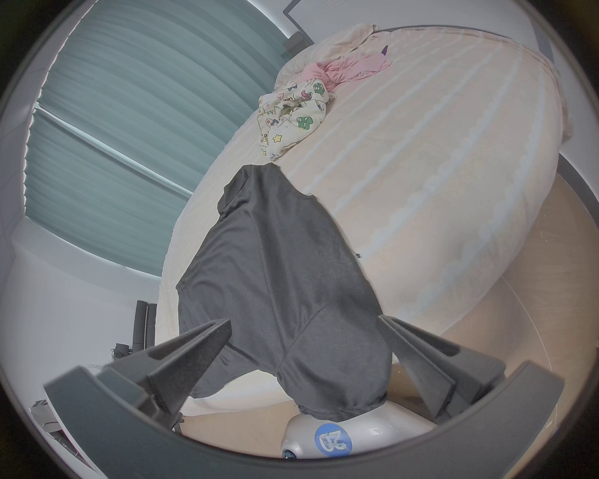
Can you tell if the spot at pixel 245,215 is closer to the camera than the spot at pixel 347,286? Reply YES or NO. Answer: NO
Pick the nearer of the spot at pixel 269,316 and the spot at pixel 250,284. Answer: the spot at pixel 269,316
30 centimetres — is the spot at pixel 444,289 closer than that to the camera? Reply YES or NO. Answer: YES
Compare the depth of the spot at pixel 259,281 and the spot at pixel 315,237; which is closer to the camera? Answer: the spot at pixel 315,237
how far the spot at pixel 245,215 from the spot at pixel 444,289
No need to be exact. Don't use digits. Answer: thirty-eight centimetres
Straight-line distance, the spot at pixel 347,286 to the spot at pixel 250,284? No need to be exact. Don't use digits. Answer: seventeen centimetres
